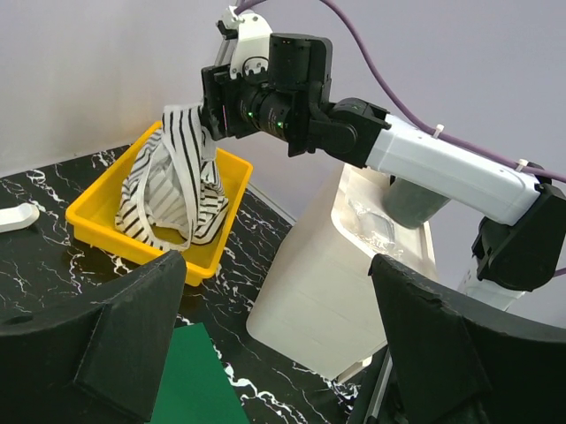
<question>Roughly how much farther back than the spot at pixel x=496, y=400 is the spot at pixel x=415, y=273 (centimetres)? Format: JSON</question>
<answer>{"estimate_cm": 5.2}</answer>
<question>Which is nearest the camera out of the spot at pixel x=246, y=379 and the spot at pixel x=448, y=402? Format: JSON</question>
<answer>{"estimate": "spot at pixel x=448, y=402"}</answer>
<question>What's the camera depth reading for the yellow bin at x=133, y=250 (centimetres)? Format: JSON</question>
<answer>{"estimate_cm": 55.3}</answer>
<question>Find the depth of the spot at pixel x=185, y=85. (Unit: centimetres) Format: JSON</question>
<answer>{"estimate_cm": 84.1}</answer>
